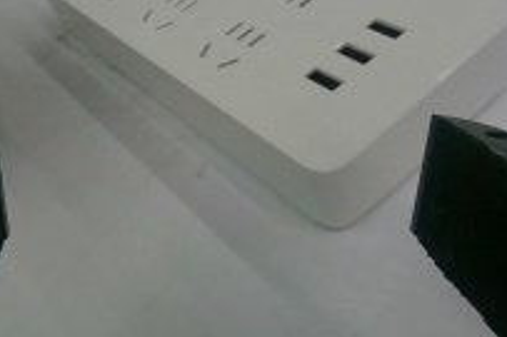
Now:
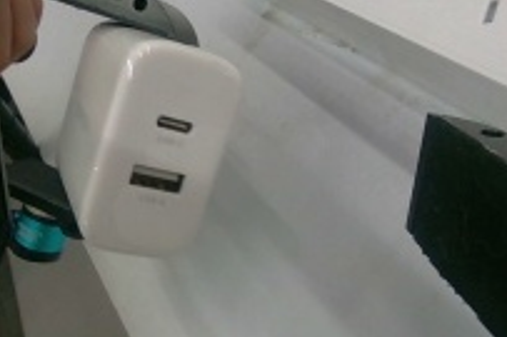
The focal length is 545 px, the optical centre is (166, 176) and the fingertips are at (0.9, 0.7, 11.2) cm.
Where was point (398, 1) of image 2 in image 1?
[150, 35]
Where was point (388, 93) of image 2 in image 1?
[140, 107]
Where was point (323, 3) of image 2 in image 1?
[100, 30]
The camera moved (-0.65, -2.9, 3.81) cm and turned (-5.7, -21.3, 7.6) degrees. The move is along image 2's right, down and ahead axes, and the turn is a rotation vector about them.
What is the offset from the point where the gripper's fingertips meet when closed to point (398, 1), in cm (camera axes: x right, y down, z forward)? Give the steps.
In image 1: (150, 35)
Lens distortion: small
With the camera's turn undone = (150, 35) rotated by (5.7, 21.3, -7.6) degrees = (338, -45)
Parallax in x = 338 - 398 = -60 px
Pixels from centre = 338 - 166 = 172 px
Depth = (focal length · move right - pixels from centre · move ahead) / parallax = (545 · (-0.65) - 172 · 3.81) / (-60) = (-354.25 - 655.32) / (-60) = -1009.57 / (-60) = 16.8 cm
Right of the camera = (x - centre x) · depth / focal length = (398 - 166) · 16.8 / 545 = 7.2 cm
Down from the camera = (y - centre y) · depth / focal length = (1 - 176) · 16.8 / 545 = -5.4 cm
Offset = (right, down, depth) - fingertips = (7.2, -5.4, 16.8) - (0.9, 0.7, 11.2) = (6.3, -6.1, 5.6) cm
Is that point where the fingertips would close? no
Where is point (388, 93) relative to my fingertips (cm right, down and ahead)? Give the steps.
In image 1: (140, 107)
Lens distortion: small
With the camera's turn undone = (140, 107) rotated by (5.7, 21.3, -7.6) degrees = (336, 36)
Parallax in y = 36 - 93 = -57 px
Pixels from centre = 36 - 176 = -140 px
Depth = (focal length · move down - pixels from centre · move ahead) / parallax = (545 · (-2.9) - (-140) · 3.81) / (-57) = (-1580.5 - (-533.4)) / (-57) = -1047.1 / (-57) = 18.4 cm
Right of the camera = (x - centre x) · depth / focal length = (388 - 166) · 18.4 / 545 = 7.5 cm
Down from the camera = (y - centre y) · depth / focal length = (93 - 176) · 18.4 / 545 = -2.8 cm
Offset = (right, down, depth) - fingertips = (7.5, -2.8, 18.4) - (0.9, 0.7, 11.2) = (6.6, -3.5, 7.2) cm
Is that point where the fingertips would close? no
